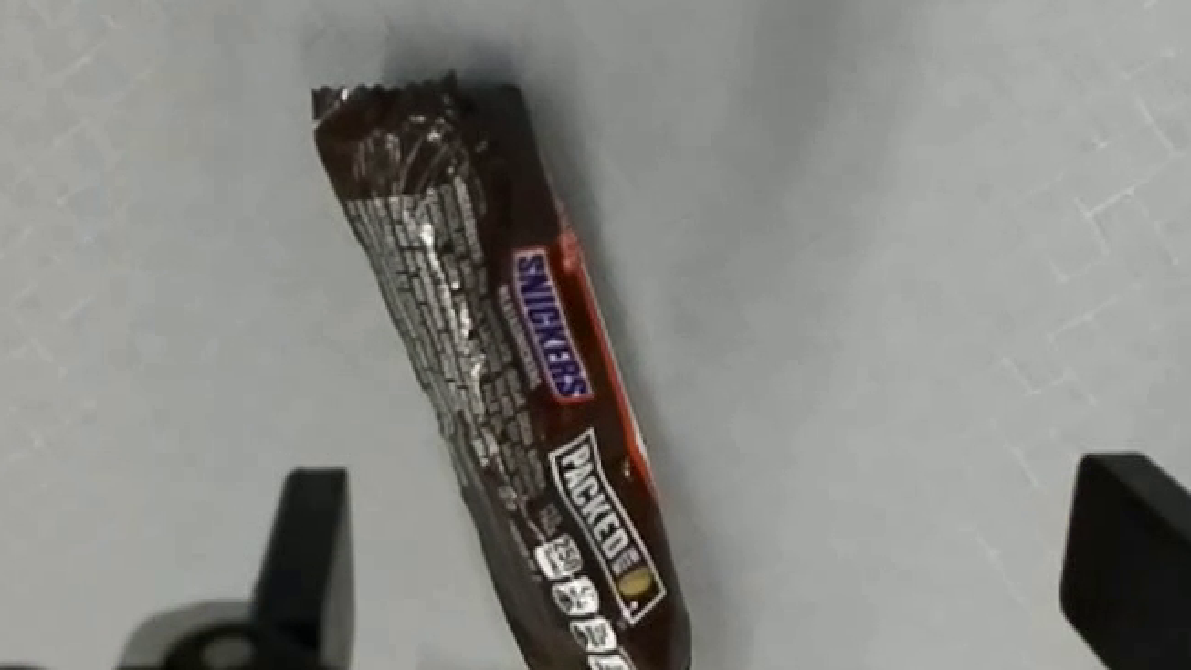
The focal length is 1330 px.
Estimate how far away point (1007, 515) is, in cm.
25.7
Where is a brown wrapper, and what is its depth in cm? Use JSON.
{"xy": [426, 145], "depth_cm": 21.9}
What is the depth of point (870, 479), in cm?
25.8
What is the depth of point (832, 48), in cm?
22.8
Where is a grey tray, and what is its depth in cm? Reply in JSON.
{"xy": [1053, 39], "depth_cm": 22.3}
